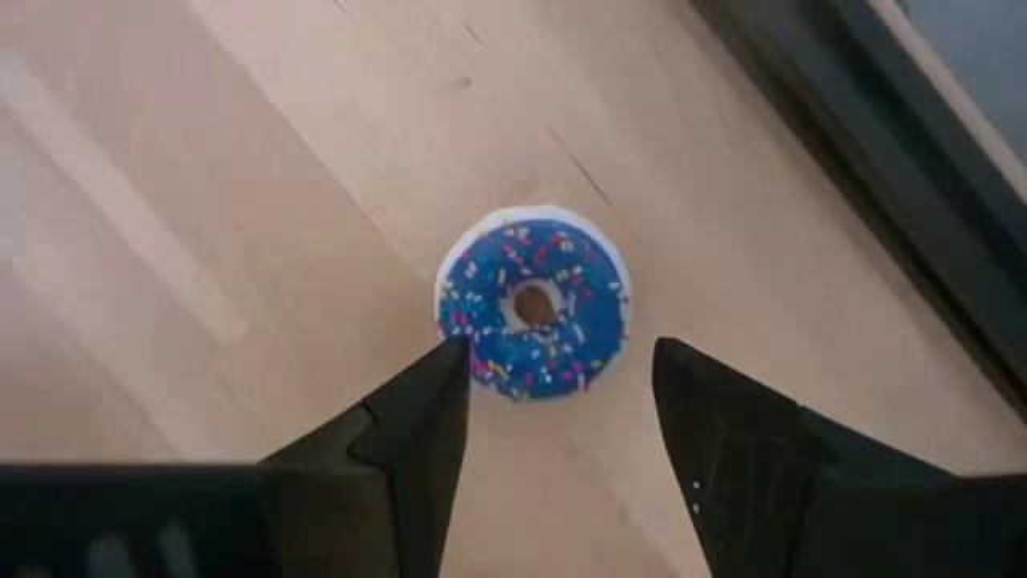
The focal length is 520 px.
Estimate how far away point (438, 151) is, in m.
0.142
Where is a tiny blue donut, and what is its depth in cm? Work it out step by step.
Pixel: (533, 248)
Opposite edges: (465, 234), (603, 371)
Apparent span = √((603 − 465)² + (371 − 234)²) = 194 px
Actual span ≈ 4.8 cm
Depth = focal length × actual span ÷ apparent span = 520 × 4.8 ÷ 194 = 12.9 cm
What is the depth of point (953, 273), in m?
0.128
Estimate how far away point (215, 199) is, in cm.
14.8
